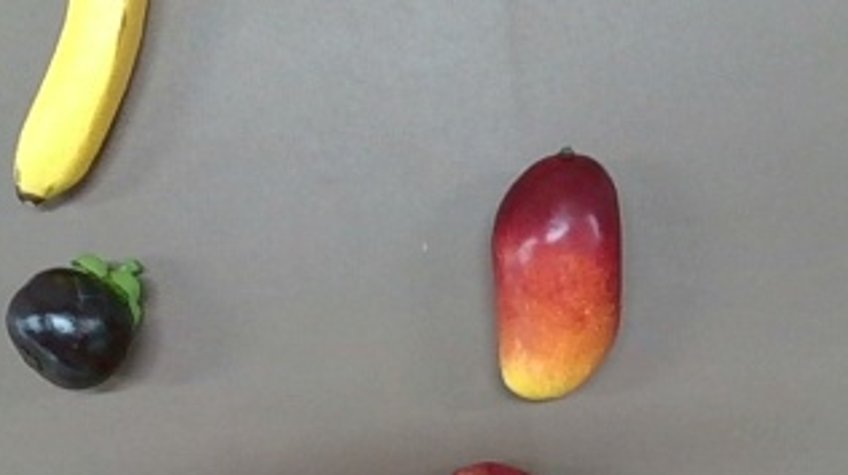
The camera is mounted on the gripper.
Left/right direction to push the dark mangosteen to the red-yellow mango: right.
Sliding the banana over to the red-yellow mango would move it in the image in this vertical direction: down.
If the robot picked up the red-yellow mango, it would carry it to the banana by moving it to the left in the frame.
